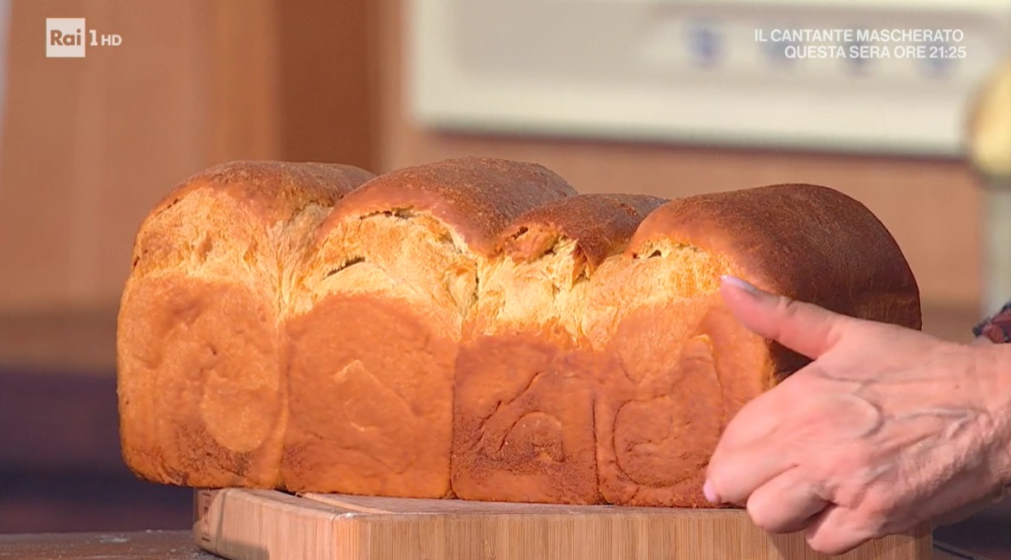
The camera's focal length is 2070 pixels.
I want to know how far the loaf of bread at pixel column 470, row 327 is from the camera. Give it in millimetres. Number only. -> 779
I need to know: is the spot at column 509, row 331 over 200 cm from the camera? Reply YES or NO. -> NO.
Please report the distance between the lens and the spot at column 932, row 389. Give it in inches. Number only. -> 25.9
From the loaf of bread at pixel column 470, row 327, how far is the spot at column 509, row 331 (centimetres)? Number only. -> 1.9
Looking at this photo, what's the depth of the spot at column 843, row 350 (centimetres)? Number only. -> 65.7
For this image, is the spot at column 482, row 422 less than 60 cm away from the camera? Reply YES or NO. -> NO.
